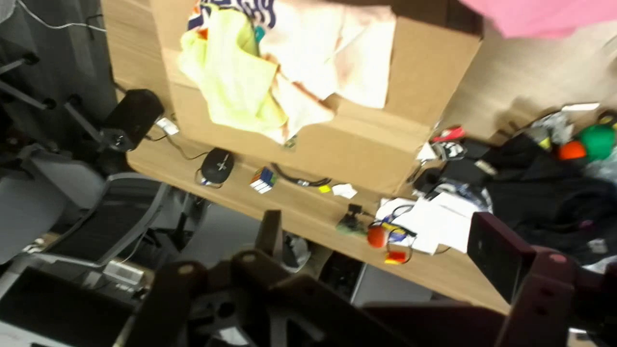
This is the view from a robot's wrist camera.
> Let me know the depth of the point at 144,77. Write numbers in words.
One hundred three centimetres
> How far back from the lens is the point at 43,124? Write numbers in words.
Two hundred eighty-six centimetres
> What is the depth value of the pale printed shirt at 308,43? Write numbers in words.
Forty-four centimetres
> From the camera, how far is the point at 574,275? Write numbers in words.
Eleven centimetres
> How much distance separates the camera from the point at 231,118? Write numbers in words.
Fifty-five centimetres
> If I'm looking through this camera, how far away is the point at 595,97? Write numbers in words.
Seventy-two centimetres
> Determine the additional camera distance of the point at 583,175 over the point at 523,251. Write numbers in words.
Sixty-four centimetres
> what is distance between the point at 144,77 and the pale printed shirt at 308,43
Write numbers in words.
Seventy-seven centimetres
